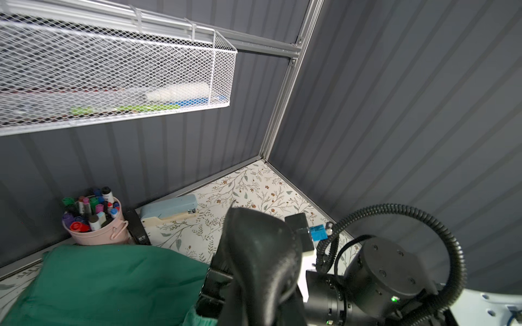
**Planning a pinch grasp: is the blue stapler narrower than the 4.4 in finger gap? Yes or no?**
Yes.

